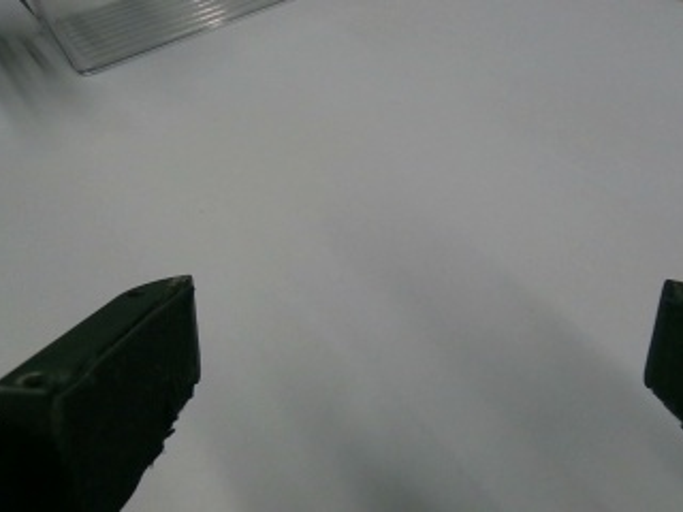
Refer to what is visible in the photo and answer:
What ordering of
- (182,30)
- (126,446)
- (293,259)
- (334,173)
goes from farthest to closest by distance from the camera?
(182,30) > (334,173) > (293,259) > (126,446)

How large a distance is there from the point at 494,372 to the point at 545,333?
26mm

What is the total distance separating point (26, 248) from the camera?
0.722 feet

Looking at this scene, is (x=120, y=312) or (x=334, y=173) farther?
(x=334, y=173)

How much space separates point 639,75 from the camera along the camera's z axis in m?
0.263

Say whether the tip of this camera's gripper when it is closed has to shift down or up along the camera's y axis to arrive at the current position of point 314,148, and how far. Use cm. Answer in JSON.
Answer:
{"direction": "up", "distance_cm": 6.3}

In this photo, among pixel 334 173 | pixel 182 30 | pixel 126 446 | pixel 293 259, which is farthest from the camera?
pixel 182 30

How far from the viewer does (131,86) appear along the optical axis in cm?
30.2

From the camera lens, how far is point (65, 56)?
332mm

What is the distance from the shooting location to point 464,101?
26.2 centimetres

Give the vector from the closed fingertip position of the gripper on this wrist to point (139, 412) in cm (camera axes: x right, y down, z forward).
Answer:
(-4.7, 1.7, -4.0)

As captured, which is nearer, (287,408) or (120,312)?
(120,312)

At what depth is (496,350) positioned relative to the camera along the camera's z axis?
16.3 centimetres

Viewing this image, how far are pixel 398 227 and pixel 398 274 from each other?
0.026m

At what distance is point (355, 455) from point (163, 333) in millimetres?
91

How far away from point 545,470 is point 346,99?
0.710 ft

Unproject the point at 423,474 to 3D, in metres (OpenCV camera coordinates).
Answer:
(0.025, 0.067, 0.140)

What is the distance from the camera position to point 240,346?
176mm

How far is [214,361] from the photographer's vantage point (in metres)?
0.173

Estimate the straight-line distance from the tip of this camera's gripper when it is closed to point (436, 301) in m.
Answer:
0.071

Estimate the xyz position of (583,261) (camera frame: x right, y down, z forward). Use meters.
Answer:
(0.100, 0.002, 0.183)

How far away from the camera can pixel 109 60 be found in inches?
12.71

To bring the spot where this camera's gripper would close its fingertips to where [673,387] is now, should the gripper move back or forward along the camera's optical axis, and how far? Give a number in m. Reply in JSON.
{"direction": "back", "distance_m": 0.034}

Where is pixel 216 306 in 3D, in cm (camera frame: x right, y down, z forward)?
(-4.9, 2.0, 18.8)

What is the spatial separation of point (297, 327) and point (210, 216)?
7.7 centimetres

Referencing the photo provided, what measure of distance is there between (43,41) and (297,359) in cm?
33.1
